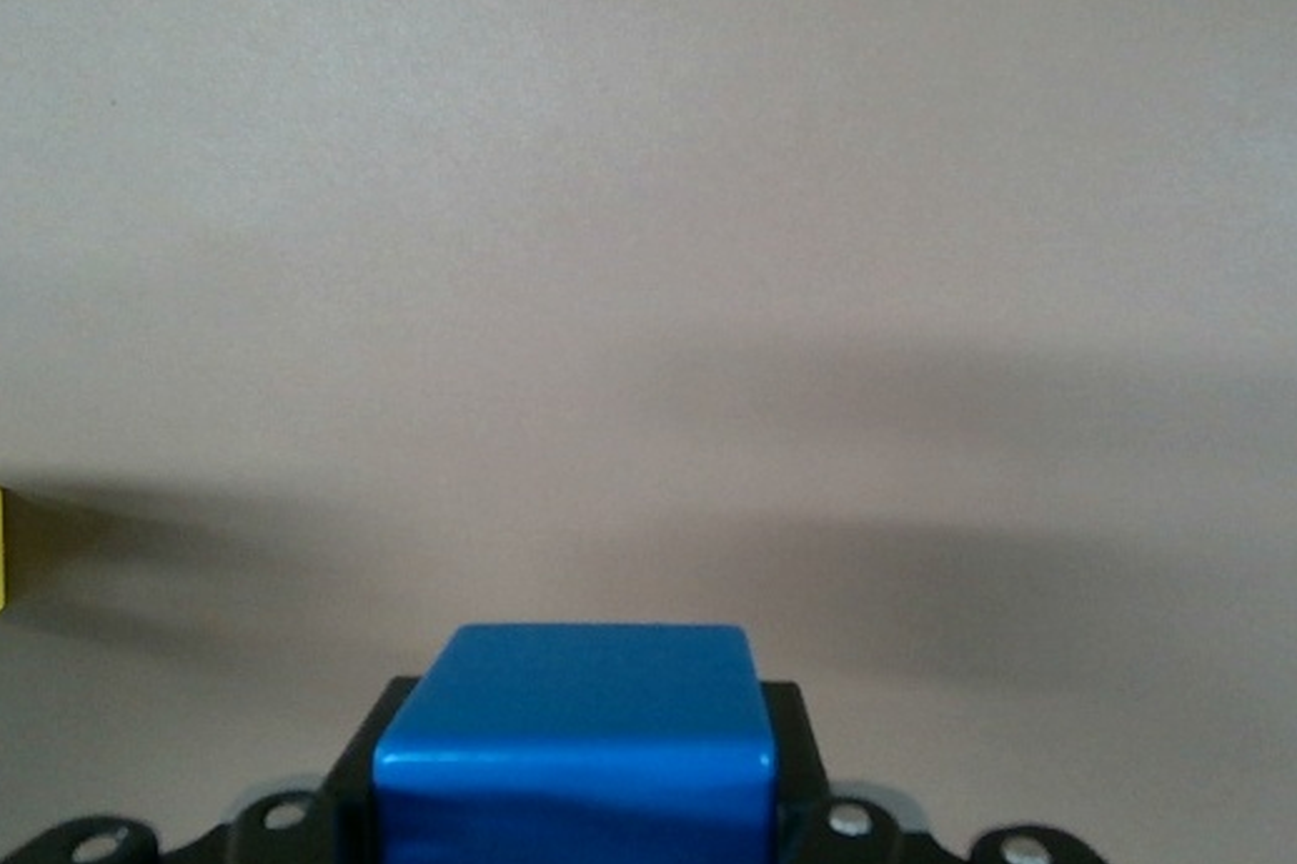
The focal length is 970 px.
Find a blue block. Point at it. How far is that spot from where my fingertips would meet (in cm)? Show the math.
Where the fingertips would meet: pixel (601, 735), depth ≈ 16.4 cm
Blue block: pixel (577, 772), depth ≈ 12.0 cm
Ahead = object depth − fingertip depth = 12.0 − 16.4 = -4.4 cm
Right of the fingertips ≈ 0.0 cm
Down from the fingertips ≈ -1.1 cm
Straight-line distance = √(ahead² + right² + down²) = √((-4.4)² + 0.0² + (-1.1)²) = 4.5 cm
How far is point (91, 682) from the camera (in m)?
0.37
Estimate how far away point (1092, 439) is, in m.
0.33
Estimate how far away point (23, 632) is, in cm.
37.1
